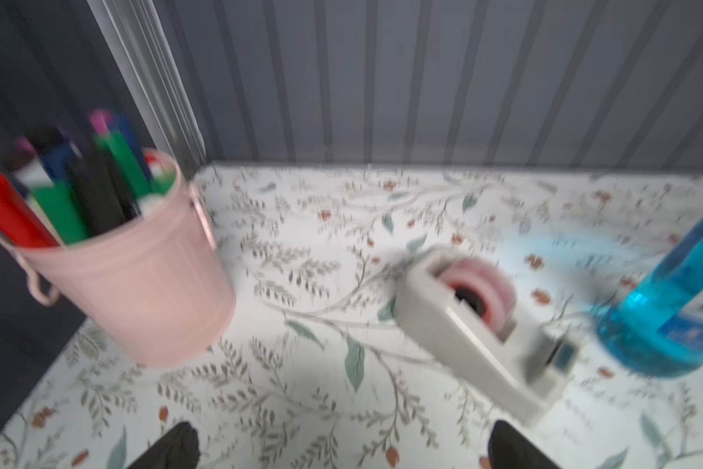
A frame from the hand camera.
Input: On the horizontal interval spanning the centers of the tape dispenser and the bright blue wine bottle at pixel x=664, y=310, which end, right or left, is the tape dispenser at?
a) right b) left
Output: b
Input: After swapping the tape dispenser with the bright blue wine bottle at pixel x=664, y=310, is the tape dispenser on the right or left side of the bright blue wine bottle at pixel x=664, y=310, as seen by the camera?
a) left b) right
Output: b
